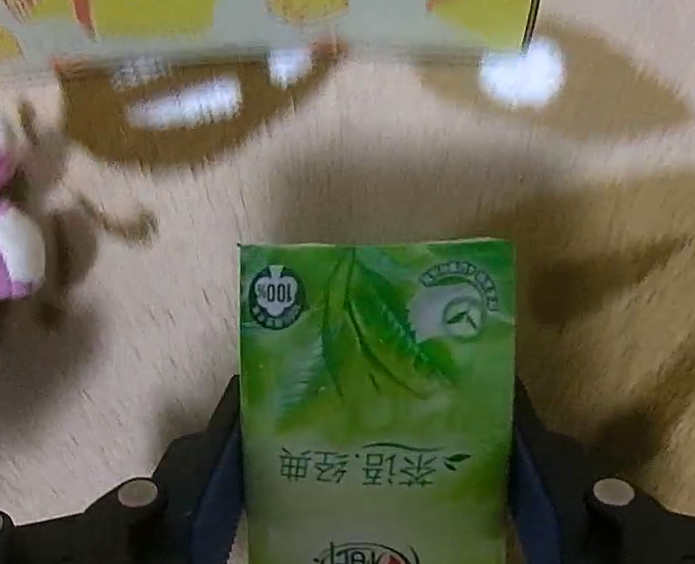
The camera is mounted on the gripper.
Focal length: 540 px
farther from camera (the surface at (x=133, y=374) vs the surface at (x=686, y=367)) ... the surface at (x=133, y=374)
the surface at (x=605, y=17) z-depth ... 6.2 inches
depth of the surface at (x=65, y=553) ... 2.6 inches
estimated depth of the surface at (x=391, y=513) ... 3.6 inches
